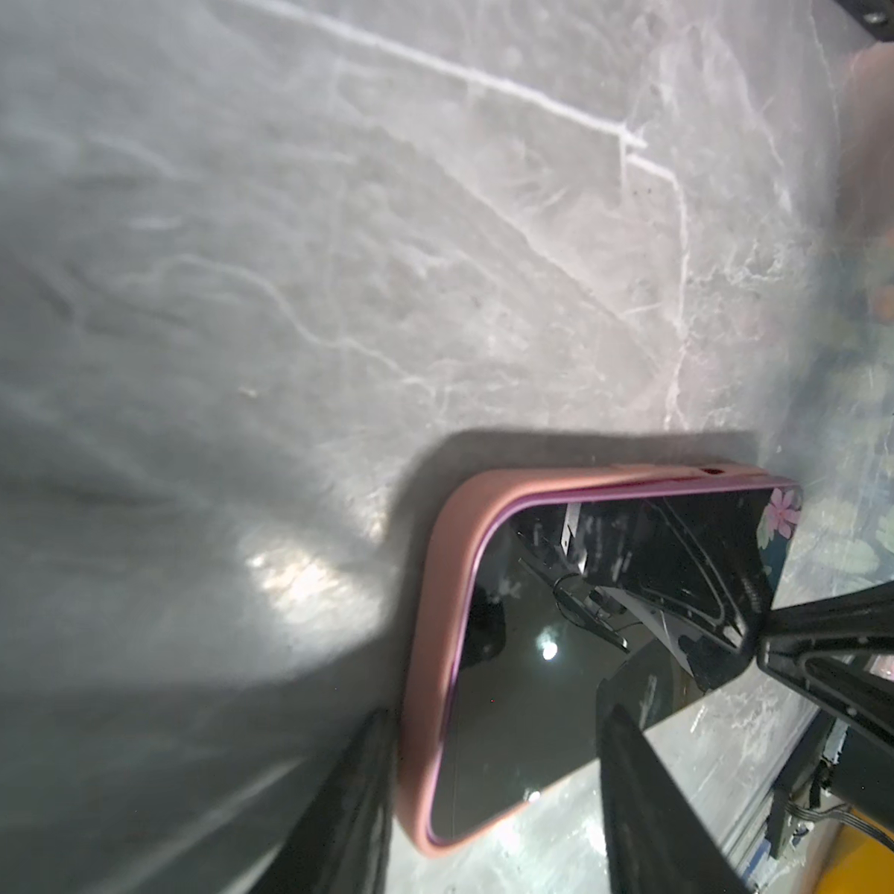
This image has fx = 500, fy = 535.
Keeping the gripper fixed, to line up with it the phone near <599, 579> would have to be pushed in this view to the left.
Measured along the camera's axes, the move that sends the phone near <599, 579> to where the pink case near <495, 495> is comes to 22 millimetres to the left, 19 millimetres up and 21 millimetres back.
